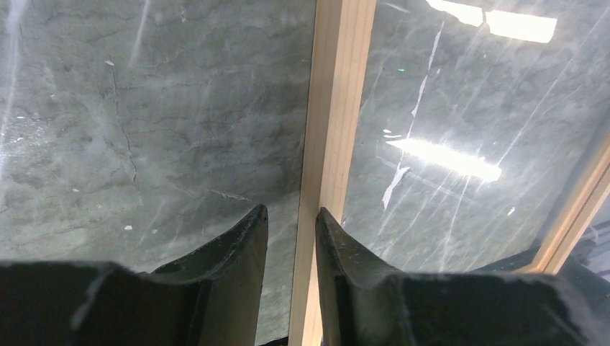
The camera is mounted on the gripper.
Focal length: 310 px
<question>Camera-to-surface at [297, 43] range?</question>
<answer>12.9 centimetres.</answer>
<question>From this vantage point, how far off is the surface at [500, 167]?</question>
<answer>Somewhere near 25.2 centimetres.</answer>
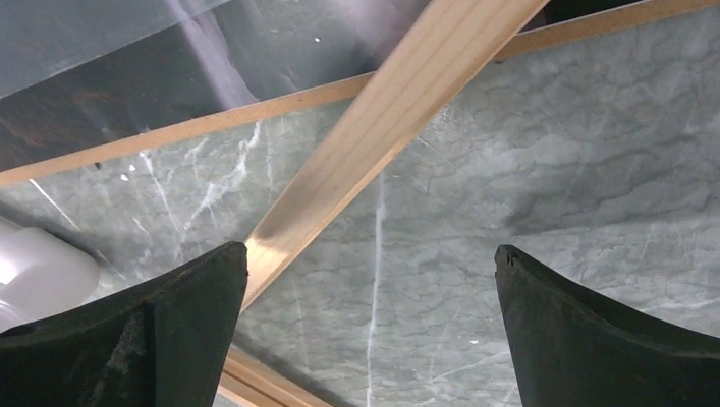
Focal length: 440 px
<question>Camera-to-surface at [469, 226] range?</question>
<answer>15.9 centimetres.</answer>
<question>From this vantage point, how far off is the surface at [662, 43]?</question>
<answer>Somewhere near 10.0 centimetres.</answer>
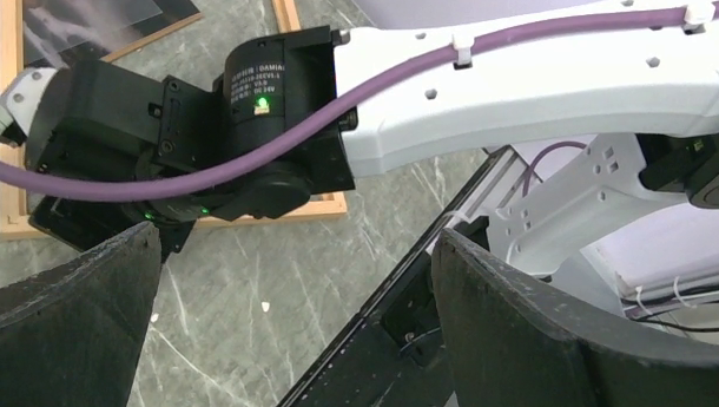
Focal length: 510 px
<question>Camera-to-surface at [428, 198] range?</question>
<answer>67.8 centimetres.</answer>
<question>From this vantage point, how far off is the surface at [137, 144]?</question>
<answer>Somewhere near 23.6 centimetres.</answer>
